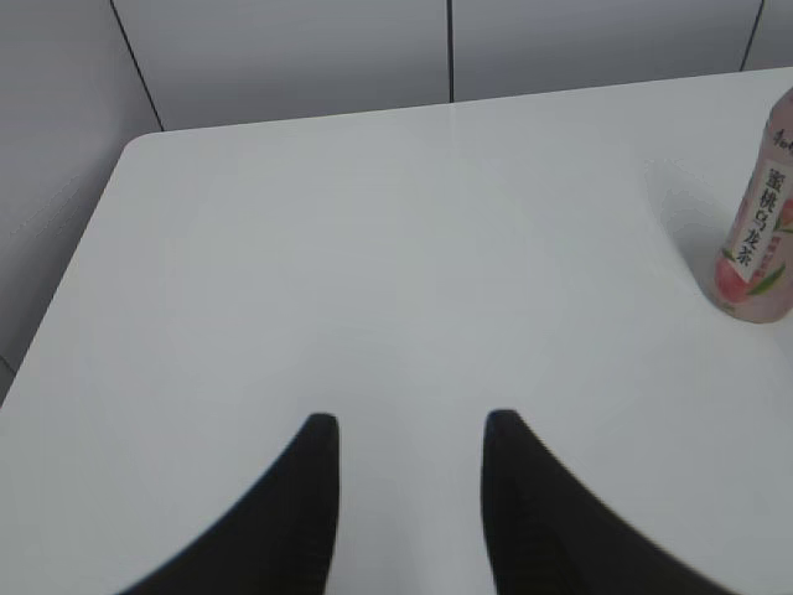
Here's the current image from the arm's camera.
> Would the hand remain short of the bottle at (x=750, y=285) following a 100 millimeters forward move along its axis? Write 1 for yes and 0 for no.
1
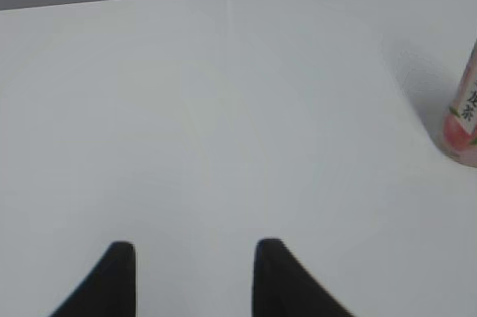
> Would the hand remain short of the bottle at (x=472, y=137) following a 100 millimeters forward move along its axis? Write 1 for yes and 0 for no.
1
